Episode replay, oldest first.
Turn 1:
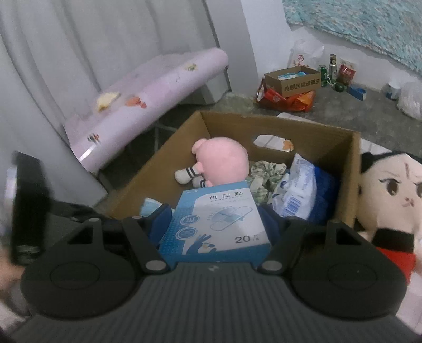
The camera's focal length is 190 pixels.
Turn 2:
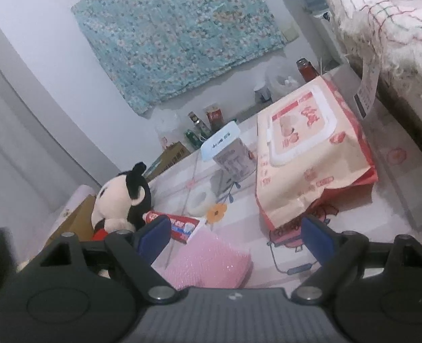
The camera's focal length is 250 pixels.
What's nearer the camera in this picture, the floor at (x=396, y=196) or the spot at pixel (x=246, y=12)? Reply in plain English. The nearer one is the floor at (x=396, y=196).
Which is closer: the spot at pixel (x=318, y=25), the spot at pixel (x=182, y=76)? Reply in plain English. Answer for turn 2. That would be the spot at pixel (x=318, y=25).
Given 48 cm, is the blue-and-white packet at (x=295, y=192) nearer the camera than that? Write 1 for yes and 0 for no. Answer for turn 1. 1
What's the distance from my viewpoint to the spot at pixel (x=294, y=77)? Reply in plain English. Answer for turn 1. It's about 103.3 cm away.
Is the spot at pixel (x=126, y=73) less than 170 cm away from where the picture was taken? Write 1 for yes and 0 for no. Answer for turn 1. 1
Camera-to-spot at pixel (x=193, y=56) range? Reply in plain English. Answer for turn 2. It's about 160.0 cm away.
